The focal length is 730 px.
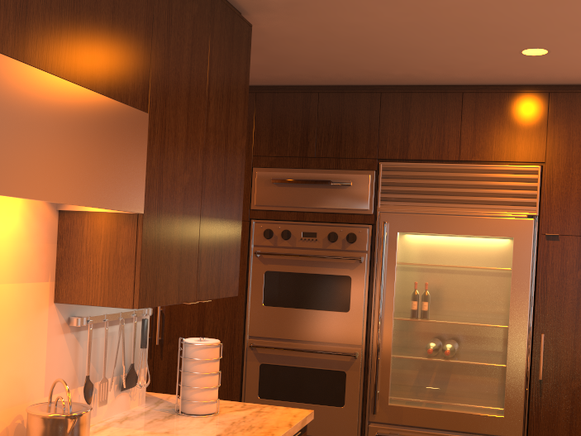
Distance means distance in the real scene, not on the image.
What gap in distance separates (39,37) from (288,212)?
274 cm

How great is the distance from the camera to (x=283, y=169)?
4.49 metres

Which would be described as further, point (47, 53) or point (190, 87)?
point (190, 87)

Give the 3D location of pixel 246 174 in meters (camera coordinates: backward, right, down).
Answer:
(-4.57, -0.27, -0.27)

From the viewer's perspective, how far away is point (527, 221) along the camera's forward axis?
13.3 feet

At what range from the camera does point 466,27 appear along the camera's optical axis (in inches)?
126

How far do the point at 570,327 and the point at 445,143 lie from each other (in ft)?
4.09

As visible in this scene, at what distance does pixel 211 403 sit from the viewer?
2.88 m

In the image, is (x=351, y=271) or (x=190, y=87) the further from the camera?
(x=351, y=271)

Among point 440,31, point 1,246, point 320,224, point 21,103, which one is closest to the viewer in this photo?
point 21,103

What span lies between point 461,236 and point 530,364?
902 millimetres

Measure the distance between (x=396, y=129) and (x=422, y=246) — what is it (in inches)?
27.7

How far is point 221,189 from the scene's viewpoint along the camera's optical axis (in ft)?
9.75

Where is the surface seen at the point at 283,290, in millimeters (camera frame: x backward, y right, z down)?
(-4447, -45, 443)

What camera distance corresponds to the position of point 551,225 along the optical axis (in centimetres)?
403

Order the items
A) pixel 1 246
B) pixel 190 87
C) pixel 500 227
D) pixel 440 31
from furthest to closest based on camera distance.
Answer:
1. pixel 500 227
2. pixel 440 31
3. pixel 190 87
4. pixel 1 246

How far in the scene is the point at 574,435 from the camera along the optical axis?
3922 mm

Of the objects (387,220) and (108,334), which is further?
(387,220)

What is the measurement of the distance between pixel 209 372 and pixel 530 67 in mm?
2267

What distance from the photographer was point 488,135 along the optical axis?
4152 mm

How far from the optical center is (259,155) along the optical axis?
4546 mm

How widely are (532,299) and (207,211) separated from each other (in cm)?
210

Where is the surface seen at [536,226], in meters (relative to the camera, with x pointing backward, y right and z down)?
(-4.04, 1.38, 0.05)
